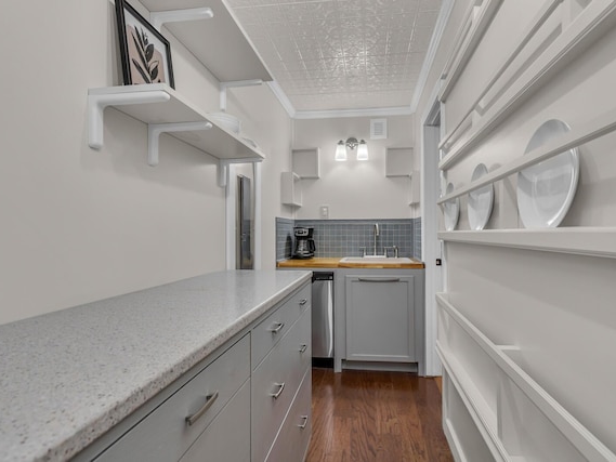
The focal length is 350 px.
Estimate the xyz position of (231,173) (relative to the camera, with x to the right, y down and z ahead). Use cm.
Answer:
(-47, -35, 211)

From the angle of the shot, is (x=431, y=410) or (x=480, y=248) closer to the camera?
(x=480, y=248)

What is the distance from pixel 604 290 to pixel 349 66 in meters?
2.56

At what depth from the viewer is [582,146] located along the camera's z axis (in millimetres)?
656

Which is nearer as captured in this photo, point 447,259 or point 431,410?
point 447,259

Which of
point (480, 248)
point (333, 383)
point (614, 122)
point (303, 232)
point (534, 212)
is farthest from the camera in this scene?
point (303, 232)

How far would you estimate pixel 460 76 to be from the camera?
1493 mm

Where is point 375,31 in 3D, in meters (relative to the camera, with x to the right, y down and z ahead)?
(0.44, -1.30, 2.24)

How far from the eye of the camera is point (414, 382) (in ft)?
9.10

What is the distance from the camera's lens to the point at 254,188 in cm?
255

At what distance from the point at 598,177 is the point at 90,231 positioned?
49.8 inches

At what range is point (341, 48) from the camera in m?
2.44

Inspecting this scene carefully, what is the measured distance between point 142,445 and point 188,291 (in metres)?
0.76

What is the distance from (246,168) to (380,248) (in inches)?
72.2

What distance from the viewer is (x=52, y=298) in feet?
3.05

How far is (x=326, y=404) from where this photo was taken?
2408 mm

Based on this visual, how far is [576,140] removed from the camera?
516 millimetres

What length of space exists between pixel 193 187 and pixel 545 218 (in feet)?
4.68

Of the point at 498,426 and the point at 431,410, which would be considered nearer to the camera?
the point at 498,426

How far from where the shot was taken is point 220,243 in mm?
1955

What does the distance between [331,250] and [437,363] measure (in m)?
1.50

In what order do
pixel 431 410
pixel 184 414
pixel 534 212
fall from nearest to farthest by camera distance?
pixel 184 414
pixel 534 212
pixel 431 410

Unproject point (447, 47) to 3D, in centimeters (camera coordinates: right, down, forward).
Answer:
(84, -111, 207)
